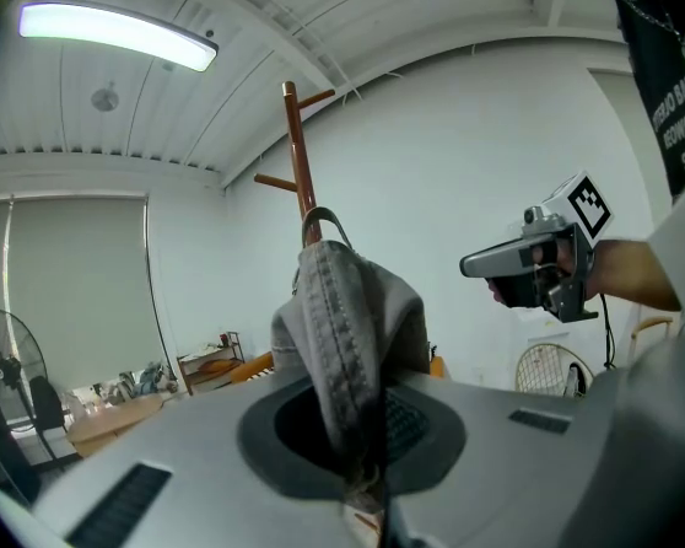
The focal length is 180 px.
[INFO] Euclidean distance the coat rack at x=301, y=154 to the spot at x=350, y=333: 0.39 metres.
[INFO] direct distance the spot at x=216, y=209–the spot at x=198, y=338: 1.68 metres.
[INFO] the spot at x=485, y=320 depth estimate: 1.01 metres.
